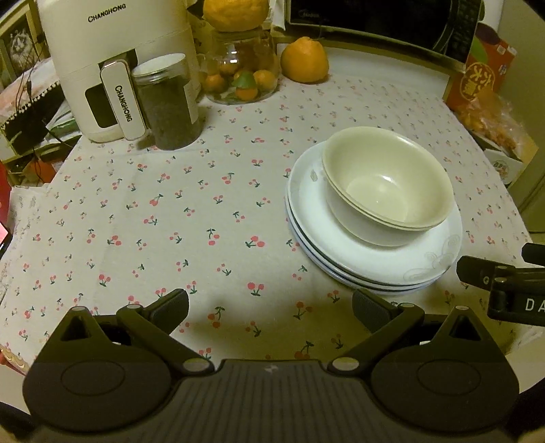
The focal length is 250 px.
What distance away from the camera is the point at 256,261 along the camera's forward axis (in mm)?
183

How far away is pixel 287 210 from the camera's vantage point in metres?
0.21

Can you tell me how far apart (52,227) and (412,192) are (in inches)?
15.18

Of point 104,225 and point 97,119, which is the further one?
point 97,119

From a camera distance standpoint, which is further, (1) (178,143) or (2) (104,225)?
(1) (178,143)

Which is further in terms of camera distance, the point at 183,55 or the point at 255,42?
the point at 255,42

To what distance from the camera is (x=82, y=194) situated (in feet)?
0.79

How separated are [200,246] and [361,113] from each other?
0.32 m

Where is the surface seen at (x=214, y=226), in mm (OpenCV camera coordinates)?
(-46, -5, 205)

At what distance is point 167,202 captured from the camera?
8.86 inches

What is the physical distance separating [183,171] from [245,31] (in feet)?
0.79

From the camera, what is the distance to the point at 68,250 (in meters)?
0.19

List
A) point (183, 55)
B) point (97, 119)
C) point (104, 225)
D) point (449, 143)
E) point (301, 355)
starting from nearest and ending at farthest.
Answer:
point (301, 355)
point (104, 225)
point (183, 55)
point (97, 119)
point (449, 143)

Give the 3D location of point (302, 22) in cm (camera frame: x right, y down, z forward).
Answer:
(6.1, -40.5, 36.3)

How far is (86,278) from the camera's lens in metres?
0.17

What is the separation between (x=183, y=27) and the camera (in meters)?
0.27

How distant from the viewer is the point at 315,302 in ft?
0.55

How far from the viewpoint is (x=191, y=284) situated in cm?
17.2

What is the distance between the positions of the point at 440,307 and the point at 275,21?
0.57m

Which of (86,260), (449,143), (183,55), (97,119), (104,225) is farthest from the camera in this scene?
(449,143)

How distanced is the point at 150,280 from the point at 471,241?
11.36 inches

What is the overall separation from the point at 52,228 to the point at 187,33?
328mm

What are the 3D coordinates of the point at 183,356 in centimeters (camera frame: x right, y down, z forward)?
(-2.5, 3.6, 6.3)
